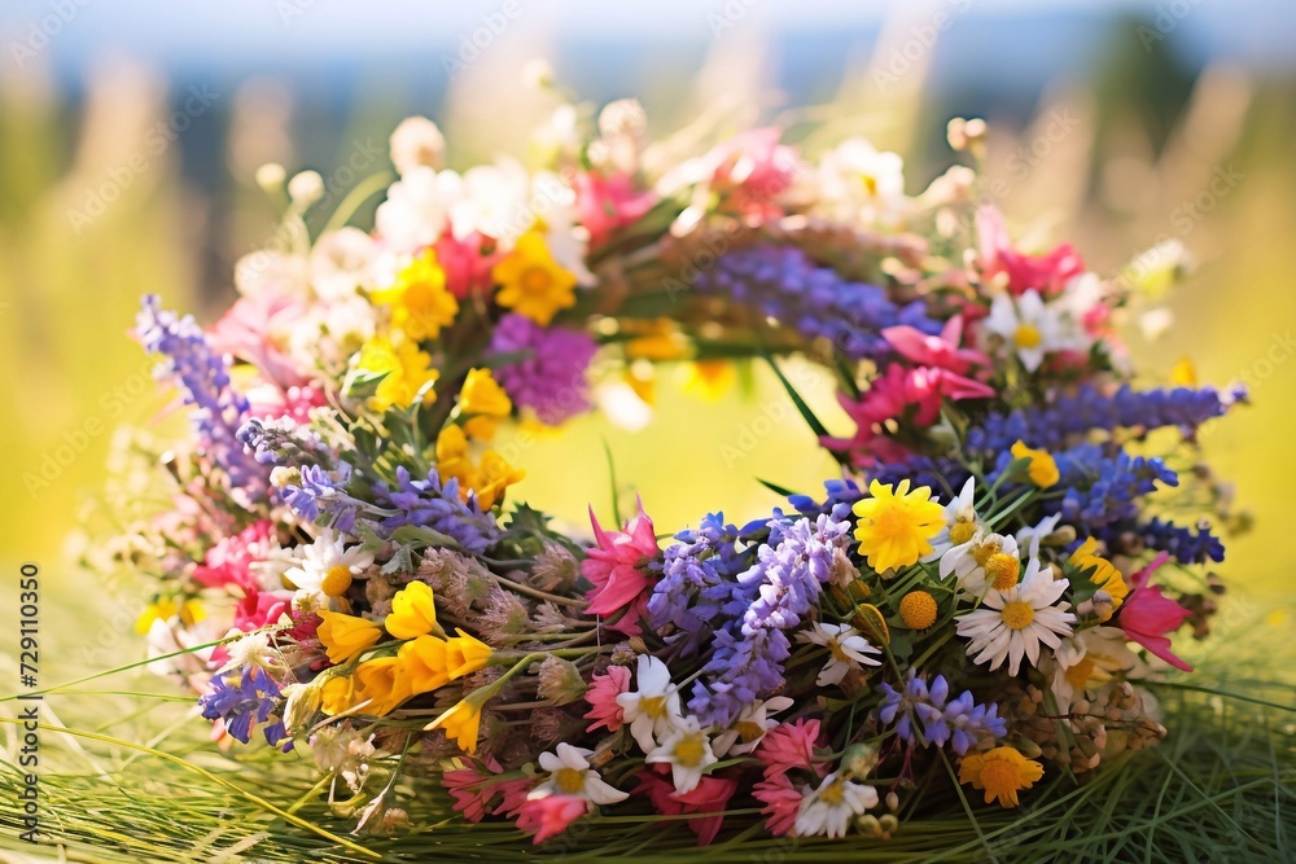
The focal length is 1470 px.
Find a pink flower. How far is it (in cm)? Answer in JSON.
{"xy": [900, 404], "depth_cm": 47.7}
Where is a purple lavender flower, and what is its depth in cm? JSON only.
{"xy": [1102, 416], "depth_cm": 48.3}
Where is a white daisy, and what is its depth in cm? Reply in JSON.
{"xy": [1019, 621], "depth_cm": 39.0}
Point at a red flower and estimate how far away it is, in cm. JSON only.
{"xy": [621, 571], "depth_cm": 39.3}
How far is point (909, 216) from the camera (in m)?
0.551
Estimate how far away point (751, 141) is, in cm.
54.0
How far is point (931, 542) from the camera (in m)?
0.401
